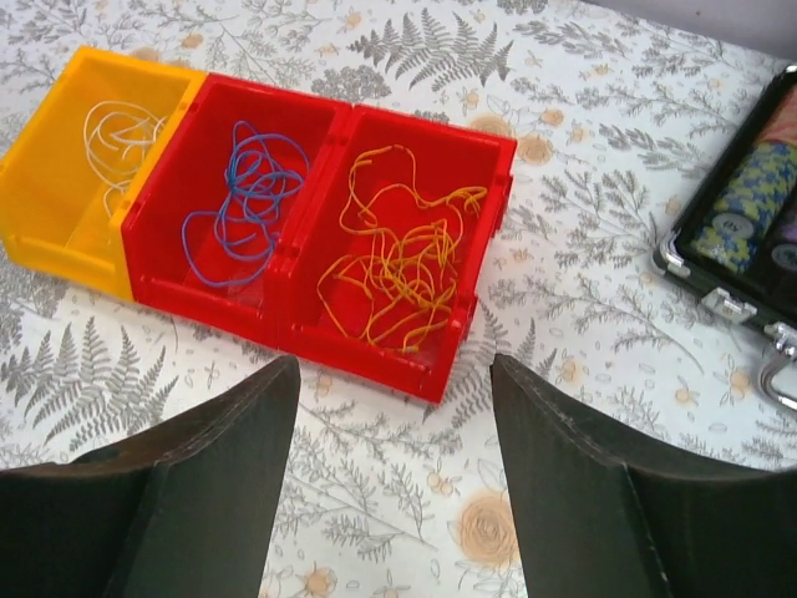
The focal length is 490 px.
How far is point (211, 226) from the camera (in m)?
0.409
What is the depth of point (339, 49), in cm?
47.3
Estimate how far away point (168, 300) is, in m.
0.355
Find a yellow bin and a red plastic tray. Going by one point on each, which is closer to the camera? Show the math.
Yellow bin: at (79, 165), depth ≈ 41.1 cm
Red plastic tray: at (187, 183), depth ≈ 36.9 cm
Compare the depths: 36.9 < 41.1
Answer: red plastic tray
